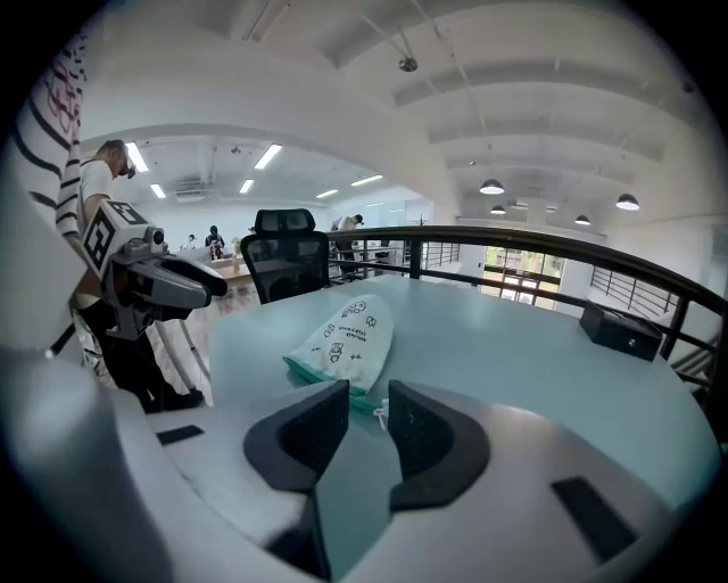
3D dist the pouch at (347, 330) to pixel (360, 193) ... 6.25 meters
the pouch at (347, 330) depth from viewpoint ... 0.27 meters
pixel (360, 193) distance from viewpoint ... 5.39 meters
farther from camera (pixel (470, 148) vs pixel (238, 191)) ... Pixel (238, 191)
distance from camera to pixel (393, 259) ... 4.71 meters
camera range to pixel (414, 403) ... 0.07 meters
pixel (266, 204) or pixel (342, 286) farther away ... Pixel (266, 204)
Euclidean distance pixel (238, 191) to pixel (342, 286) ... 5.74 meters
